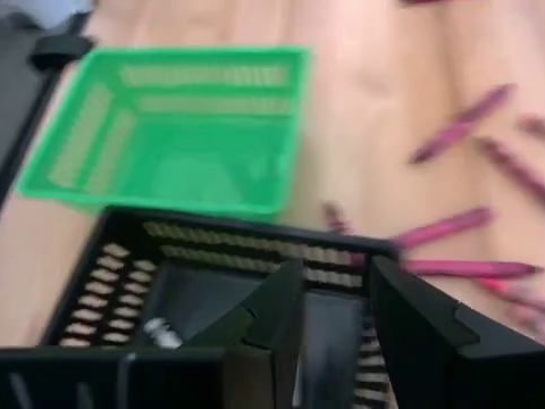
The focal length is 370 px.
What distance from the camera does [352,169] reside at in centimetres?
24.1

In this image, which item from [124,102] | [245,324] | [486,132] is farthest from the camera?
[124,102]

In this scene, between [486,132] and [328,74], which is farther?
[328,74]

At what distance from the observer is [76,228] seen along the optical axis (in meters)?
0.26

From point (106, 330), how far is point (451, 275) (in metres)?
0.19

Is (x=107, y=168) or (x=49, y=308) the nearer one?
(x=49, y=308)

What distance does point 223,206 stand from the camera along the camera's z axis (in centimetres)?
18.2

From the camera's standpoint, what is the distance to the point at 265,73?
238 millimetres

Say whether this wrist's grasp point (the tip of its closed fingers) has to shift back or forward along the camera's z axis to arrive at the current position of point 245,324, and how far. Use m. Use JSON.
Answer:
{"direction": "back", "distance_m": 0.042}

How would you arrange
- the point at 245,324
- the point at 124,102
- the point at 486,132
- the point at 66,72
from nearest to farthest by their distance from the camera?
1. the point at 245,324
2. the point at 486,132
3. the point at 124,102
4. the point at 66,72

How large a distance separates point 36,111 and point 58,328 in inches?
8.80

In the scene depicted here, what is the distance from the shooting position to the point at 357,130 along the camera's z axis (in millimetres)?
256

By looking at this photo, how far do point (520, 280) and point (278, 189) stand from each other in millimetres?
142

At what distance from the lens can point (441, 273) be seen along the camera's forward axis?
0.645ft

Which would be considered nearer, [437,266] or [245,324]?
[245,324]

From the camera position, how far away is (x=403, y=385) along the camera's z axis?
0.08 metres

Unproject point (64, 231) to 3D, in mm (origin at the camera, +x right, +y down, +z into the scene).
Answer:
(-140, 18, 261)

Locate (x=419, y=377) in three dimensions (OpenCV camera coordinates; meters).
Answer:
(0.029, 0.034, 0.070)

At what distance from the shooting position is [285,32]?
1.038 ft

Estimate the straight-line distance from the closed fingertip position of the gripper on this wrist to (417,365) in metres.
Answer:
0.04

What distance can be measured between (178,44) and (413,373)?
0.33 metres

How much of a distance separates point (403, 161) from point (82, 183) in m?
0.21

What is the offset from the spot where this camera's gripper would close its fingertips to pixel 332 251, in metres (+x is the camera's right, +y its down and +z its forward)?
(0.008, 0.003, 0.066)

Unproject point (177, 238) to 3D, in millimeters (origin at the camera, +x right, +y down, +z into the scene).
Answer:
(-51, 18, 205)

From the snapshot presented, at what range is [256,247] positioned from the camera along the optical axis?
0.19 metres

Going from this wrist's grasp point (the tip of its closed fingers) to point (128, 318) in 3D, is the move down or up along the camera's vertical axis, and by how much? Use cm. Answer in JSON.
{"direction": "down", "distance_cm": 4.5}

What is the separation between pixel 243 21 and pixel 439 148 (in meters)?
0.21
